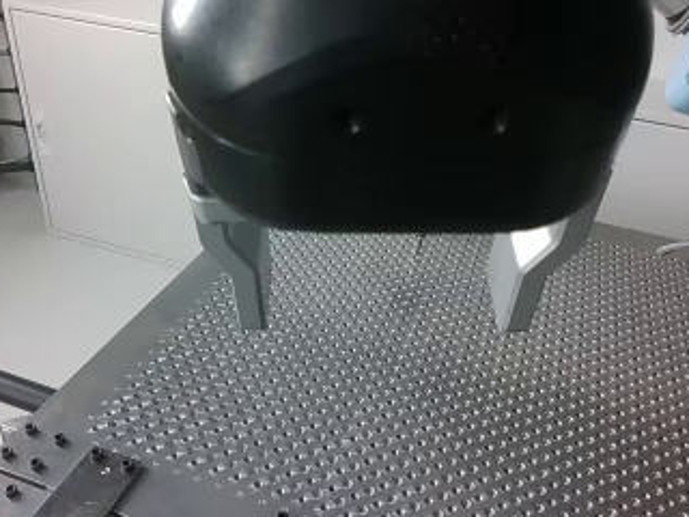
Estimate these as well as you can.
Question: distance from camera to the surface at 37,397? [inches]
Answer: 25.6 in

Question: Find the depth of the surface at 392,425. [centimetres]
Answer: 62.3 cm

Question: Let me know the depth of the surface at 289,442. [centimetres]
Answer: 59.2 cm

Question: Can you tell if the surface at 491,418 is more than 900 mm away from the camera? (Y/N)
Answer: N

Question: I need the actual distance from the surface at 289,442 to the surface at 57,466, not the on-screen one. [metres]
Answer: 0.197 m

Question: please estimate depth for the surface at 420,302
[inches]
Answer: 31.4 in

